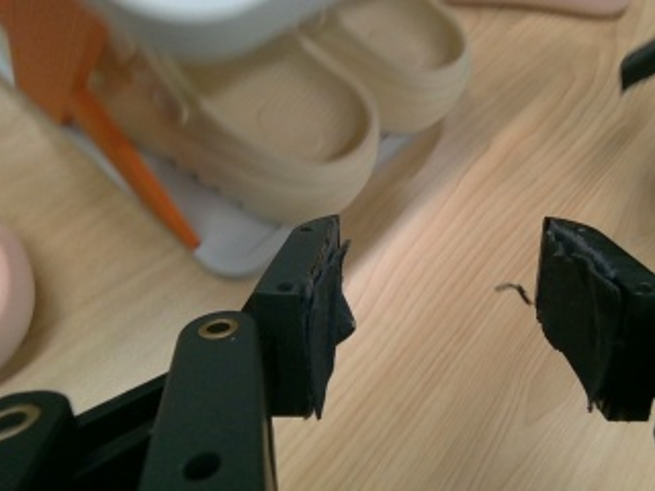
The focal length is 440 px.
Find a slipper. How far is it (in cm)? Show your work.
Position in the image: (260, 117)
Endpoints: (199, 178), (287, 35)
Span in the image = √((287 - 199)² + (178 - 35)²) = 168 px
Physical span ≈ 9.8 cm
Depth = focal length × physical span / span in the image = 440 × 9.8 / 168 = 25.7 cm
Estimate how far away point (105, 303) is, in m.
0.225
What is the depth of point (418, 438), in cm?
23.3
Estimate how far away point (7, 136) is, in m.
0.251
